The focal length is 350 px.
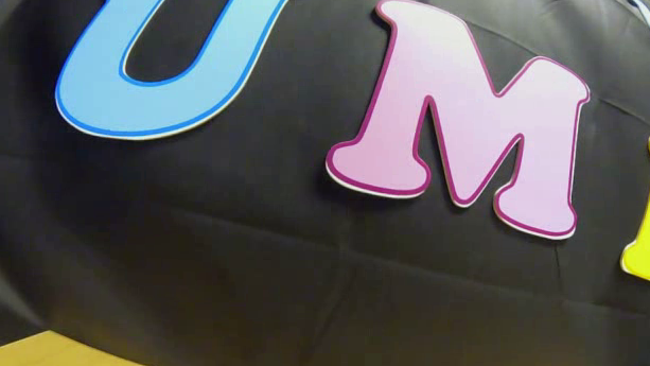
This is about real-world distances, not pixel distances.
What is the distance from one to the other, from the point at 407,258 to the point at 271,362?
218 mm

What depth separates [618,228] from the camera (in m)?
0.381

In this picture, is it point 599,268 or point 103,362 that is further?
point 599,268

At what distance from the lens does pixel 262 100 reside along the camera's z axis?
0.358 m

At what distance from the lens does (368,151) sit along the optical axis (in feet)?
1.186

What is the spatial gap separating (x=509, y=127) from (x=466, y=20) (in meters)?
0.179

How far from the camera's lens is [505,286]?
1.193 feet

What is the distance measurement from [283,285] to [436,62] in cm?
34.4

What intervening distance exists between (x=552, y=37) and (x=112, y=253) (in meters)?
0.684

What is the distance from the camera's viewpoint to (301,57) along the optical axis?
364 mm

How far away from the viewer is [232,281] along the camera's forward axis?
353 mm

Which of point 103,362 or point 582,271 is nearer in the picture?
point 103,362

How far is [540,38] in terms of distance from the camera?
1.286 feet

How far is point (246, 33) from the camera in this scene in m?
0.354

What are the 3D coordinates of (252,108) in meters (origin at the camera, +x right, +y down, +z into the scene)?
(-0.079, -0.093, 0.357)

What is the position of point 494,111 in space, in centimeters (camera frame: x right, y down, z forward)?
(20.0, -10.8, 37.4)

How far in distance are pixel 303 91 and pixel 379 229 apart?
191mm

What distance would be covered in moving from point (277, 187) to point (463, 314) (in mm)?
282

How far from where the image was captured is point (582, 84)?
392 millimetres

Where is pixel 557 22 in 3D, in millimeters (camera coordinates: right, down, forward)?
(343, -324, 399)
